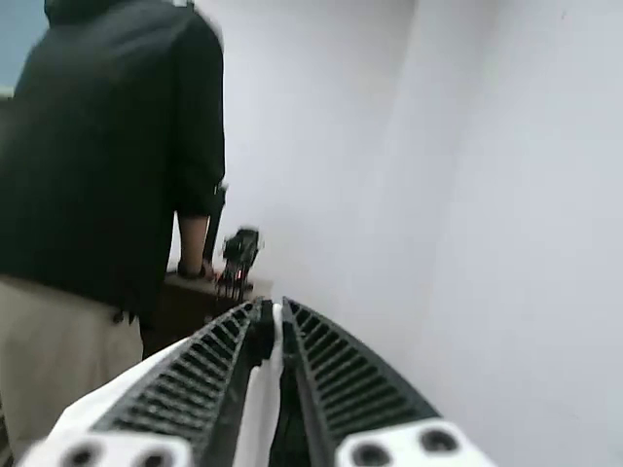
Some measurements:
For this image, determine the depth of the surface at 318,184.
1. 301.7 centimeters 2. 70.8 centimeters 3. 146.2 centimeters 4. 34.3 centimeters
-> 3.
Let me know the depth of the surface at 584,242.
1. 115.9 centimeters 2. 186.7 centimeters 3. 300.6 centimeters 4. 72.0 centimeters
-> 4.
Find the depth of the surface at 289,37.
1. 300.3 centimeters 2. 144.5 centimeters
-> 2.
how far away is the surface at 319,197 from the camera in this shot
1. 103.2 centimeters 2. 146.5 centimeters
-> 2.
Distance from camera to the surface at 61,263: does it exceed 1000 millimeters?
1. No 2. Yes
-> 1.
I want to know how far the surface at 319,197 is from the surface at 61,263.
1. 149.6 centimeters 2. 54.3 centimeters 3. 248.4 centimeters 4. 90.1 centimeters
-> 4.
